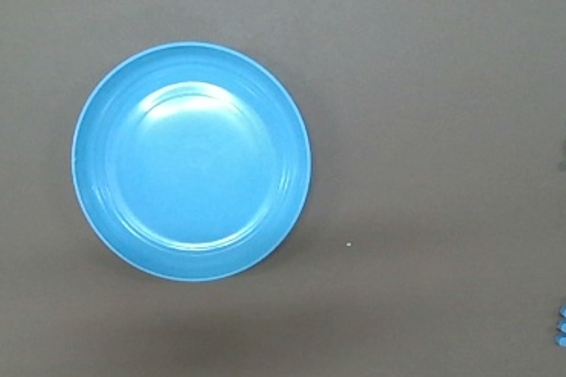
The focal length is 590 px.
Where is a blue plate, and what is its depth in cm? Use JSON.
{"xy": [189, 144], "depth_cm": 50.4}
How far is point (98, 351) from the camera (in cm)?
54.3
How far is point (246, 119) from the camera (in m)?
0.499
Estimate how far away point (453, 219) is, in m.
0.520
